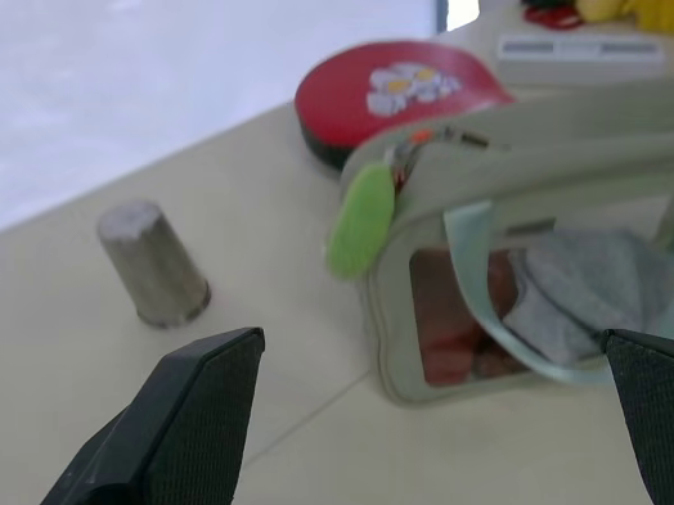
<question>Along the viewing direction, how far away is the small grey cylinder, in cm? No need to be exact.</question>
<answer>It's roughly 37 cm from the lens.</answer>
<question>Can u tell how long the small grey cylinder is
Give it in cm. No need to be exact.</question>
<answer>10 cm end to end.</answer>
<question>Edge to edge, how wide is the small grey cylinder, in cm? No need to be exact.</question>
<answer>I'd say 5 cm.</answer>
